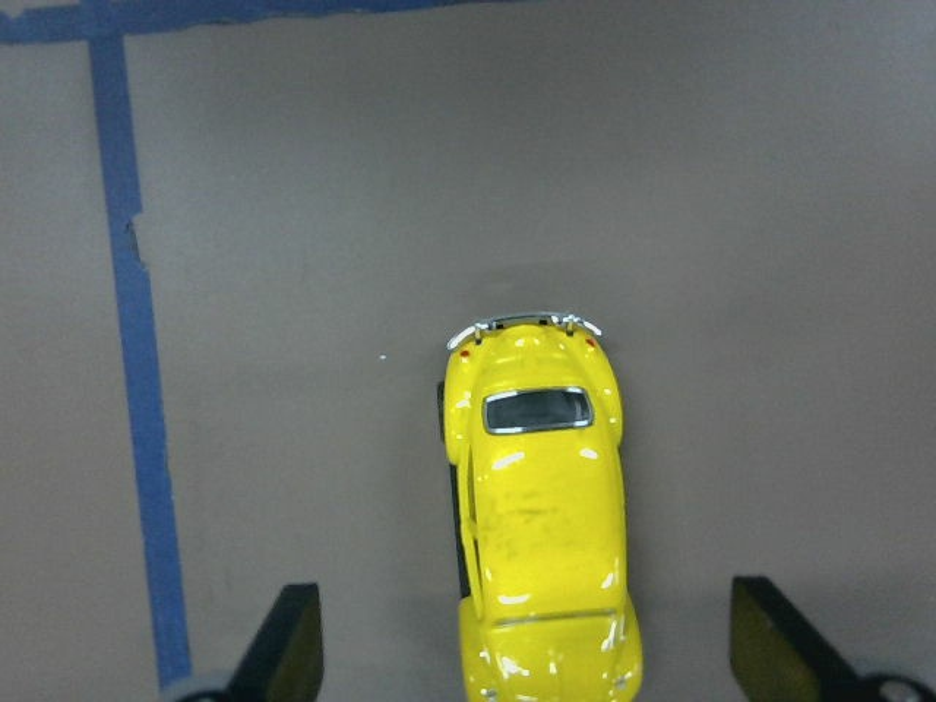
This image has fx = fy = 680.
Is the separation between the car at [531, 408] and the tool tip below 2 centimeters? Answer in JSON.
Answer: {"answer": false}
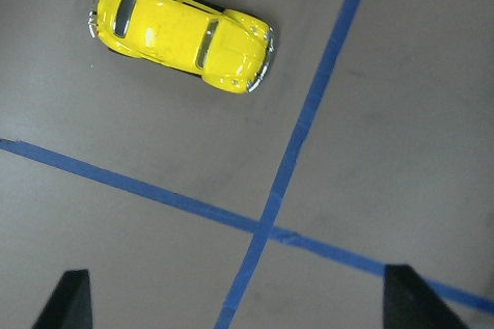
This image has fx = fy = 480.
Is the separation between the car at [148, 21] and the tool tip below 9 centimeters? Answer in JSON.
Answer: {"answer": false}
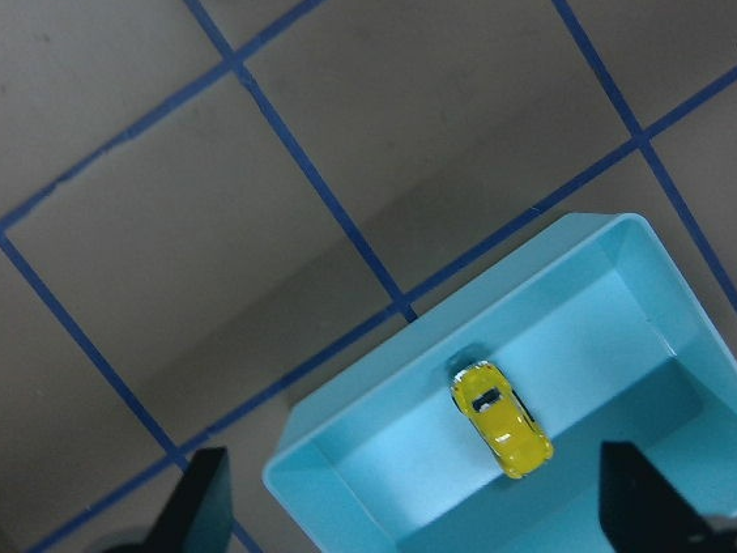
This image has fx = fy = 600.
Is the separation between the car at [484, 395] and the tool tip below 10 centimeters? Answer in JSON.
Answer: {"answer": false}
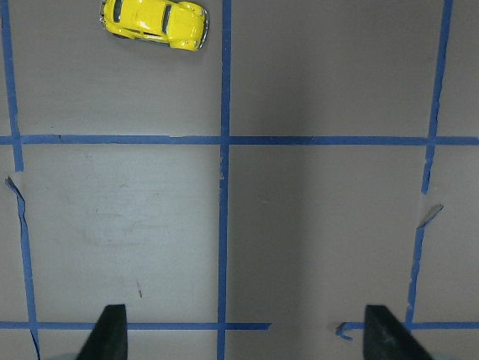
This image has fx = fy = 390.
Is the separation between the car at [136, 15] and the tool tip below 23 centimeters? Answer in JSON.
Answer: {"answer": false}
